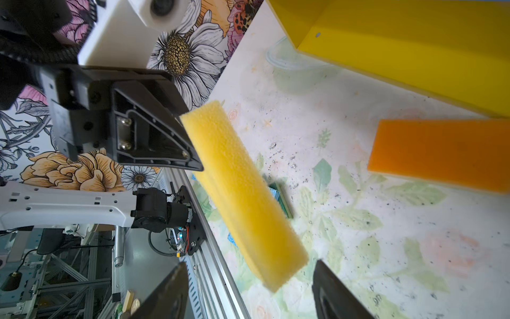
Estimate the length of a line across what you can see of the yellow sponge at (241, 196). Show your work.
Real span ~ 11.2 cm
Endpoints: (191, 111), (289, 279)
Span in pixels = sqrt((289 - 191)**2 + (279 - 111)**2) = 194 px
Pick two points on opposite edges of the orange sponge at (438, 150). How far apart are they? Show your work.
Real span ~ 6.9 cm
Endpoints: (438, 120), (438, 182)
Span in pixels = 182 - 120 = 62 px
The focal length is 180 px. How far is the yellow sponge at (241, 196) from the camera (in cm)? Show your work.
Distance = focal length * real span / span in pixels = 180 * 11.2 / 194 = 10.4 cm
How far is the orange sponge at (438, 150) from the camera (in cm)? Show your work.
Distance = focal length * real span / span in pixels = 180 * 6.9 / 62 = 20.0 cm
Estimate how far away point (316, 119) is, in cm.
33.2
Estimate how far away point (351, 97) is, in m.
0.301
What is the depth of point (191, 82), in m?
0.624
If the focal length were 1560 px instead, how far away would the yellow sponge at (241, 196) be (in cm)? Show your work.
Distance = focal length * real span / span in pixels = 1560 * 11.2 / 194 = 90.1 cm
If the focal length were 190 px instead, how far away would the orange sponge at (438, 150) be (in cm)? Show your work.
Distance = focal length * real span / span in pixels = 190 * 6.9 / 62 = 21.1 cm
